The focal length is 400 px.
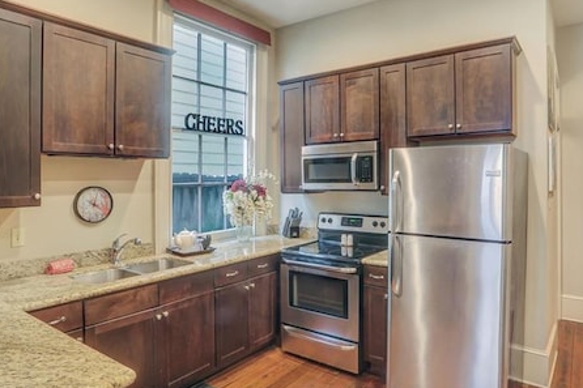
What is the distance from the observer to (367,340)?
2963 mm

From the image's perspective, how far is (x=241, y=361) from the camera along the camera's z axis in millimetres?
3221

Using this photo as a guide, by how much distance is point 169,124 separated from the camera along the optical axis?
2953 millimetres

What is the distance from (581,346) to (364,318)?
2.16m

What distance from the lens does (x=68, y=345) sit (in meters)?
1.42

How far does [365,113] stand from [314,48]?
1.15m

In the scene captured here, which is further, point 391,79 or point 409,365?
point 391,79

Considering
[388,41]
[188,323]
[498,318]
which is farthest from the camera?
[388,41]

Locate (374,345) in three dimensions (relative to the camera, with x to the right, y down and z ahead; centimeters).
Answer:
(61, 111, 293)

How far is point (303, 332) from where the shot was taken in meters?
3.24

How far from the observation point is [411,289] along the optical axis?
257 centimetres

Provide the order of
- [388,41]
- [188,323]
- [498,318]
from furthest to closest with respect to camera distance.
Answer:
[388,41] → [188,323] → [498,318]

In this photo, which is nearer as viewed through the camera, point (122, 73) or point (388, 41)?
point (122, 73)

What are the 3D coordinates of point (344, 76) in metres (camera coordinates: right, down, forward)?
(0.47, -1.03, 3.43)

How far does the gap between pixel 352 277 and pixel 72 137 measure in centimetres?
208

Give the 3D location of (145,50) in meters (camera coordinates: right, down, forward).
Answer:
(-1.01, -1.01, 2.80)

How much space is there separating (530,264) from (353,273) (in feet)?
4.35

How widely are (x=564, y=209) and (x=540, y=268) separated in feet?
5.53

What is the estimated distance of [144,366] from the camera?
8.20 feet

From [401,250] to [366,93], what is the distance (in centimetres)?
140

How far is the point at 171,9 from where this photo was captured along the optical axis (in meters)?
3.22

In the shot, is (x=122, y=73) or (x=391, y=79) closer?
(x=122, y=73)

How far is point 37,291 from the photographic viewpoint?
7.14 feet
